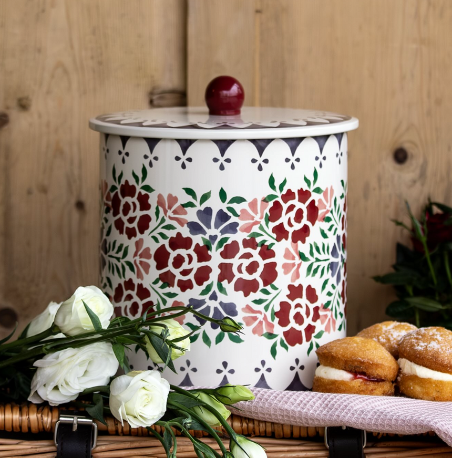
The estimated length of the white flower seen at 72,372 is 7.6 cm.
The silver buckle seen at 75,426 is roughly 3.3 cm across.
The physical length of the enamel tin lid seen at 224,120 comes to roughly 24.1 cm.
